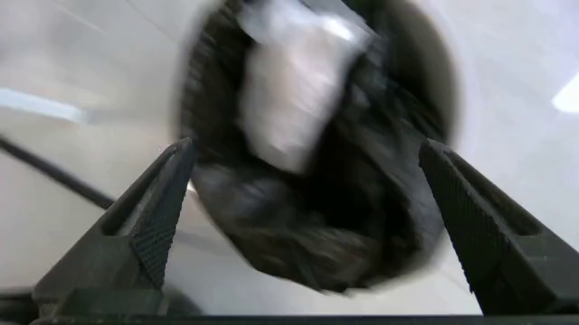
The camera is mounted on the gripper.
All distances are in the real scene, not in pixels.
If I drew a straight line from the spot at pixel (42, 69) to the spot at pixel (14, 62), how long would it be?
A string stretched from the spot at pixel (42, 69) to the spot at pixel (14, 62) would measure 73 mm.
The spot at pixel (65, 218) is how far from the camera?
In this image, the depth of the spot at pixel (65, 218) is roughly 567 mm.
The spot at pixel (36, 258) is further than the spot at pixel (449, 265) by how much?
Taking the spot at pixel (449, 265) as the reference, the spot at pixel (36, 258) is farther away by 130 mm.
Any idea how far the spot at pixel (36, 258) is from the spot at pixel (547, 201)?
The spot at pixel (547, 201) lies at a distance from the spot at pixel (36, 258) of about 919 mm.
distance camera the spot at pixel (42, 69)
The distance between the camera and the spot at pixel (42, 69) comes out to 590 mm.
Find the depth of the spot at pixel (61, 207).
From the lens, the spot at pixel (61, 207) is about 570 mm away.
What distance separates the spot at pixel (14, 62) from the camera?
The distance between the camera and the spot at pixel (14, 62) comes out to 602 mm.
